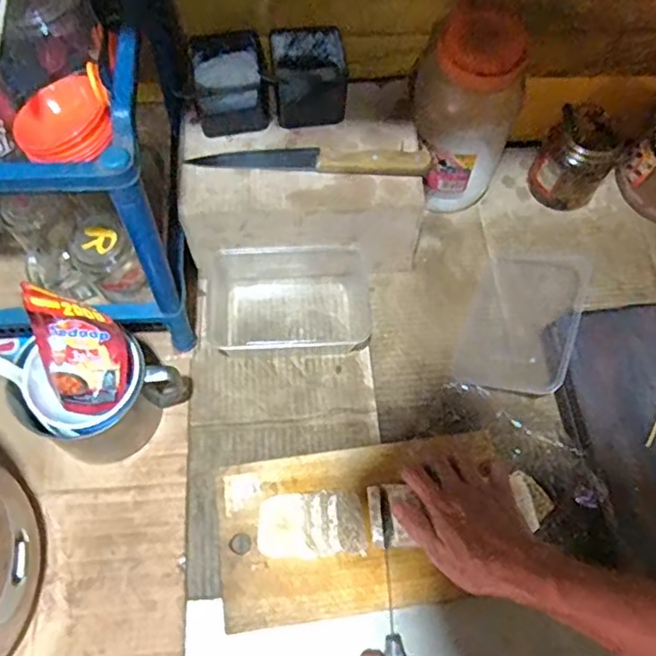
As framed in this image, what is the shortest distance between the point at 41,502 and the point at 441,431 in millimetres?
416

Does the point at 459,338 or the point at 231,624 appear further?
the point at 459,338

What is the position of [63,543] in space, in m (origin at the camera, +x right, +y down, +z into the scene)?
(-0.256, 0.209, 0.587)

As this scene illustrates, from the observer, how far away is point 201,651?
0.572m

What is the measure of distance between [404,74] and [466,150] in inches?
4.55

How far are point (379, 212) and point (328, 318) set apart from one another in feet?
0.490

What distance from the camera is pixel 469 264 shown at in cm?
74.9

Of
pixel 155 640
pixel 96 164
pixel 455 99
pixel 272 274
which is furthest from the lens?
pixel 272 274

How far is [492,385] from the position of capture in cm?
67.1

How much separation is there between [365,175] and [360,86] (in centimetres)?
13.1

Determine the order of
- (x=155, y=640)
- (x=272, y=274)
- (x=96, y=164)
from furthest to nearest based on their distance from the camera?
1. (x=272, y=274)
2. (x=155, y=640)
3. (x=96, y=164)

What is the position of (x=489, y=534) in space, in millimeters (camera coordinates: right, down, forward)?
(136, 174, 511)

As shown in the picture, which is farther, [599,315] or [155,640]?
[599,315]

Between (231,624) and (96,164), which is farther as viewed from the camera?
(231,624)

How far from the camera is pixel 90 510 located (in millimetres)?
606

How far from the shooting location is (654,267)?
2.510 ft

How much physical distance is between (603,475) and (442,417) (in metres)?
0.168

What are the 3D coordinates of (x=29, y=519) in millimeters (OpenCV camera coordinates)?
(-273, 175, 555)

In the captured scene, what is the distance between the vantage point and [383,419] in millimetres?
665

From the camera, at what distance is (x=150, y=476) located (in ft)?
2.039

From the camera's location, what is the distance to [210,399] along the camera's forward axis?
2.184 feet

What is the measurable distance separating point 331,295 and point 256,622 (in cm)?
35.6

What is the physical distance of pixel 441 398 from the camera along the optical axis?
0.672 m
